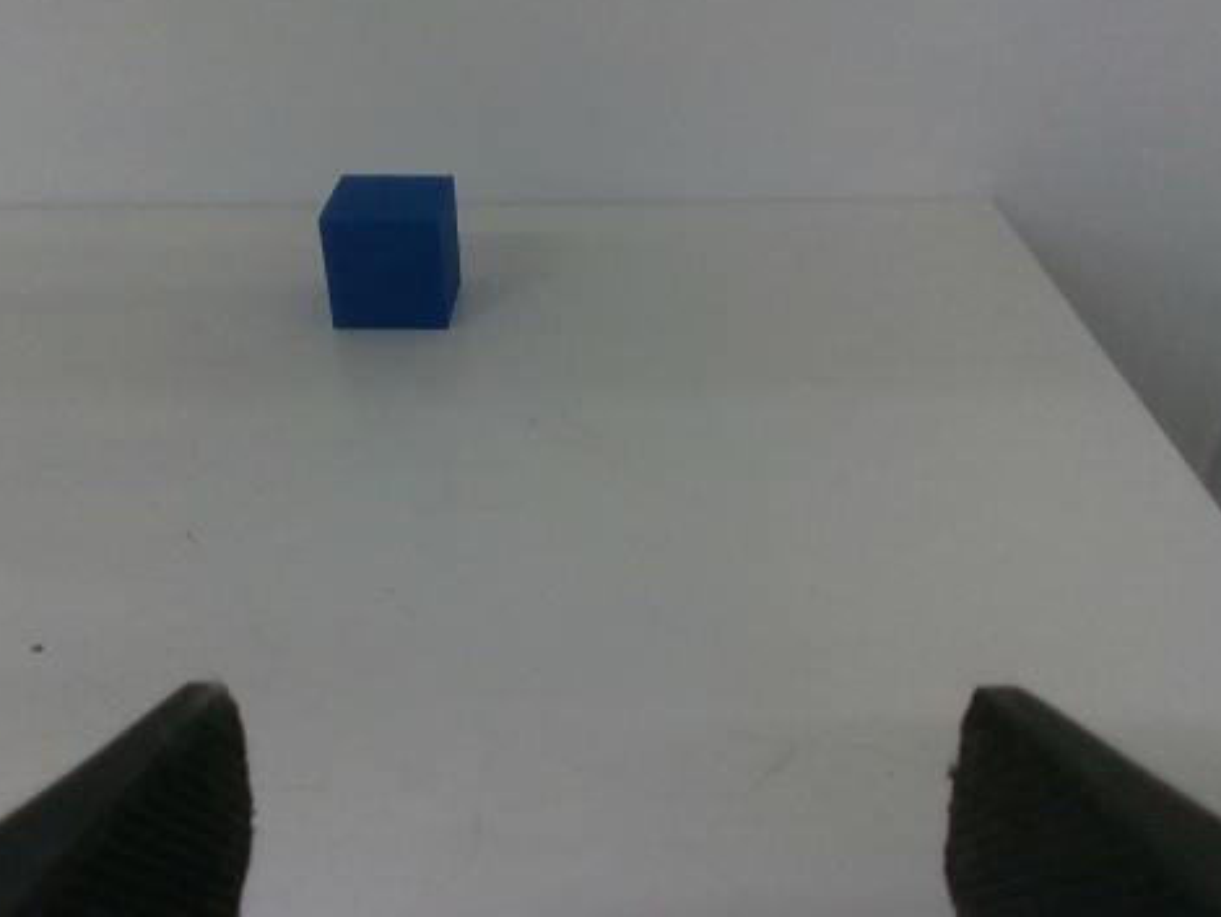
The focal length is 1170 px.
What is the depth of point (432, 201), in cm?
50.4
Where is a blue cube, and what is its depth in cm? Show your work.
Position in the image: (390, 250)
Opposite edges: (388, 175), (388, 328)
Size in pixels = 328 - 175 = 153 px
Physical size ≈ 6.8 cm
Distance from the camera = focal length · physical size / size in pixels = 1170 · 6.8 / 153 = 52.0 cm
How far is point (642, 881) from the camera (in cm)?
28.0
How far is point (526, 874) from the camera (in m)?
0.28
